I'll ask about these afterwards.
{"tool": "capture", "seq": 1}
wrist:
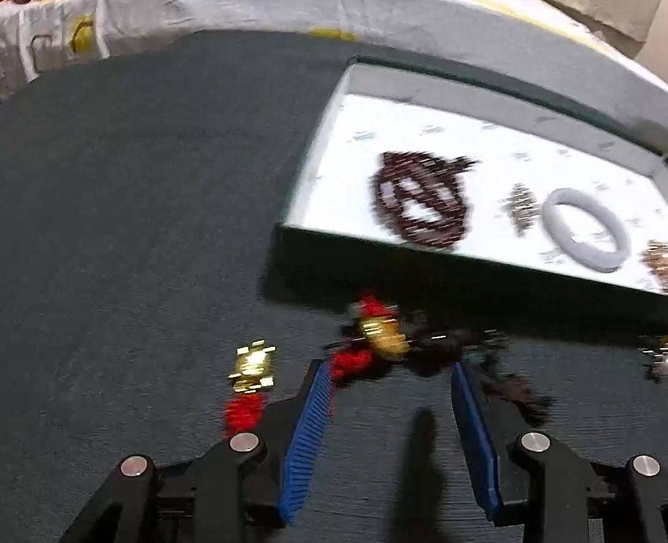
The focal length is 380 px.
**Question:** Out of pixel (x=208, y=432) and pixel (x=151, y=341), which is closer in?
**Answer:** Pixel (x=208, y=432) is nearer.

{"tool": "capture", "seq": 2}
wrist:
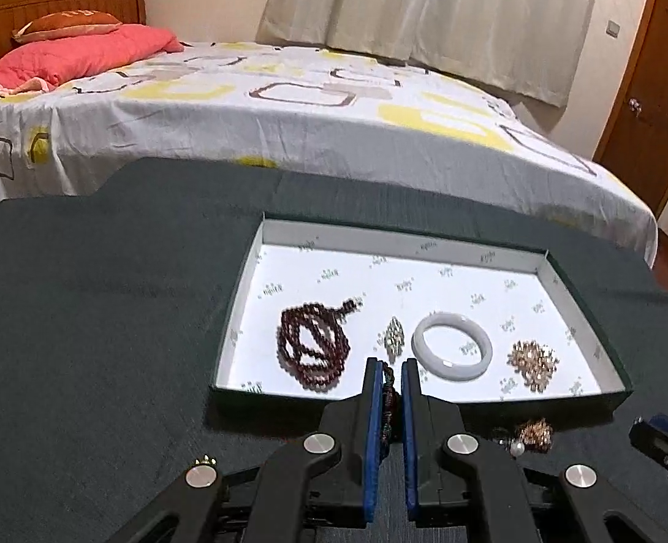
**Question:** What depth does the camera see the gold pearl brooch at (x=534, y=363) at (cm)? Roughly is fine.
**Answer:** It's 28 cm away.

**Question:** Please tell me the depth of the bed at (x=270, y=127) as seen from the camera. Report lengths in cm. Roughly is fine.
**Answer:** Its depth is about 61 cm.

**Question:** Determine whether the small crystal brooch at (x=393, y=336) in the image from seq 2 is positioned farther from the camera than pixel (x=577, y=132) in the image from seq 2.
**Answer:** no

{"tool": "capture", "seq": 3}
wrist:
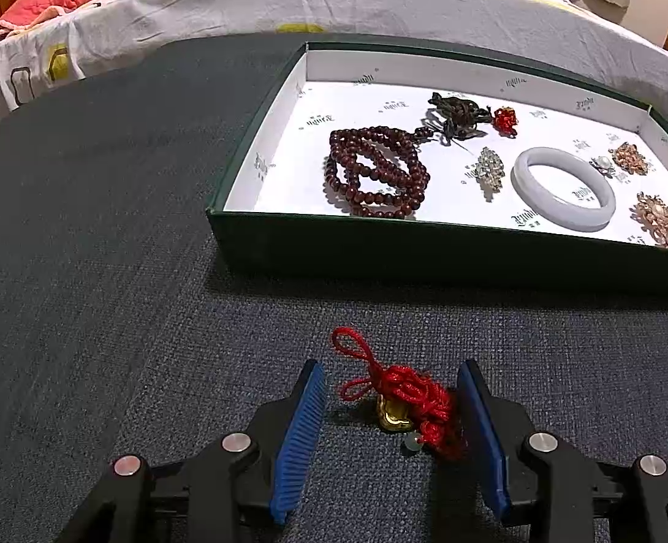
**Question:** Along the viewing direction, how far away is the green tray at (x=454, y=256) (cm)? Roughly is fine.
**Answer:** 14 cm.

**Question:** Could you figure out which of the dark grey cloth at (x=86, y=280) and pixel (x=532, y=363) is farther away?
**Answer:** Farther: the dark grey cloth at (x=86, y=280)

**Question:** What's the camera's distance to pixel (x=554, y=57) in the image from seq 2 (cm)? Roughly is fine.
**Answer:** About 152 cm from the camera.

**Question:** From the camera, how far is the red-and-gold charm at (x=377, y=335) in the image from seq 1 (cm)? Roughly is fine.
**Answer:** It's roughly 14 cm from the lens.

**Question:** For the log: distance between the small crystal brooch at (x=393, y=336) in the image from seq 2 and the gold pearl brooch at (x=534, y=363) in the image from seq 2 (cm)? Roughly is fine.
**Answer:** roughly 12 cm

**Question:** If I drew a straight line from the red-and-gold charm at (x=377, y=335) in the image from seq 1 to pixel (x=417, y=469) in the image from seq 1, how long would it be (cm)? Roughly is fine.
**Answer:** Best guess: 5 cm.

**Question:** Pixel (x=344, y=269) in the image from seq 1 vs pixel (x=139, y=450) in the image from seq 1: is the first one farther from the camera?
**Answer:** yes

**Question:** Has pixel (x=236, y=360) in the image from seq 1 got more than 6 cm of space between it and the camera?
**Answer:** yes

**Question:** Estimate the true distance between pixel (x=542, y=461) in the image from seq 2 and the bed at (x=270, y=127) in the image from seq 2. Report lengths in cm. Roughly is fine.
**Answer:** 60 cm or so.

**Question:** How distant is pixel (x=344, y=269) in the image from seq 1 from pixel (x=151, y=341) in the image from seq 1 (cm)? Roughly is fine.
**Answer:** The distance is about 9 cm.

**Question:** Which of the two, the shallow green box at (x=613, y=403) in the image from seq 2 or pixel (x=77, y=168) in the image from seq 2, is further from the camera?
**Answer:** That would be pixel (x=77, y=168) in the image from seq 2.

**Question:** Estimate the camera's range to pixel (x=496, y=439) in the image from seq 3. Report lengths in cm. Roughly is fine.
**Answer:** About 7 cm from the camera.

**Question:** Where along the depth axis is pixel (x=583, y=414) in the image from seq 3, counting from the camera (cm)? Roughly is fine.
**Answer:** That's 11 cm.

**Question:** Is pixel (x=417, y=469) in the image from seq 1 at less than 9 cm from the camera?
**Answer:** no

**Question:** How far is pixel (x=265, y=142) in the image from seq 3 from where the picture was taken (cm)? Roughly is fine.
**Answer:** Somewhere near 19 cm.

